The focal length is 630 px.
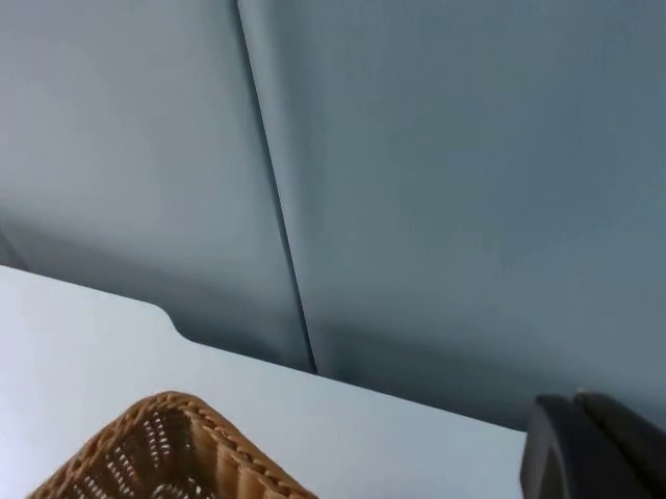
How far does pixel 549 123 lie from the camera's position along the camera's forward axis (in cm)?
38.5

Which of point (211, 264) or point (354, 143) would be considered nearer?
point (354, 143)

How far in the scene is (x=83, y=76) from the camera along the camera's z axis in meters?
0.50

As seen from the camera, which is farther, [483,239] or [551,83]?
[483,239]

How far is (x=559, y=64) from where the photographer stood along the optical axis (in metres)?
0.36

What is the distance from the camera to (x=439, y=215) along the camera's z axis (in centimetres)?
47.5

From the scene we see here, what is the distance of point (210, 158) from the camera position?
1.722ft

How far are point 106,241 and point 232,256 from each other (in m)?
0.16

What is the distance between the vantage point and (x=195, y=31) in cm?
43.1

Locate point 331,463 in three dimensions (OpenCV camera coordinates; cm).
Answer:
(0.0, 17.2, 55.9)

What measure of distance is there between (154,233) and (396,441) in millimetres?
314

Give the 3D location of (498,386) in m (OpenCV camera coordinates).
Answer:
(0.164, 0.117, 0.626)

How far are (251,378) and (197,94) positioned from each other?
275 mm

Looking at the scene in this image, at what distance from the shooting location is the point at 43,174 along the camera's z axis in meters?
0.64

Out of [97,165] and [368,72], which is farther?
[97,165]

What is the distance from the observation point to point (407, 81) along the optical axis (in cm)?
39.9

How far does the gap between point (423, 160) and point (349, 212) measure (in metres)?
0.09

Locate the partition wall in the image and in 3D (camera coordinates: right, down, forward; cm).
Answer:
(437, 187), at (7.6, -5.7, 45.4)
